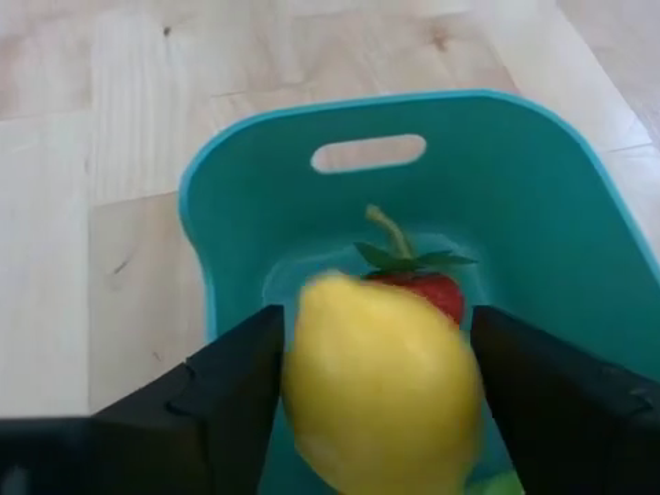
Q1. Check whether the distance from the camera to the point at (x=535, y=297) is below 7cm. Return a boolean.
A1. false

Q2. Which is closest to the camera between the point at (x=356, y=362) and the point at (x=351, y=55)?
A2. the point at (x=356, y=362)

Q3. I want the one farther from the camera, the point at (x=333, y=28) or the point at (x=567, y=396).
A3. the point at (x=333, y=28)

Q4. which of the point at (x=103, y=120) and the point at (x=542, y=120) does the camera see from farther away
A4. the point at (x=103, y=120)

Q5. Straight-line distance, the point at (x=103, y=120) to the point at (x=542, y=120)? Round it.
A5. 17cm

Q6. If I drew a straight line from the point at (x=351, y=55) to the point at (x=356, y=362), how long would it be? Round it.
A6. 17cm

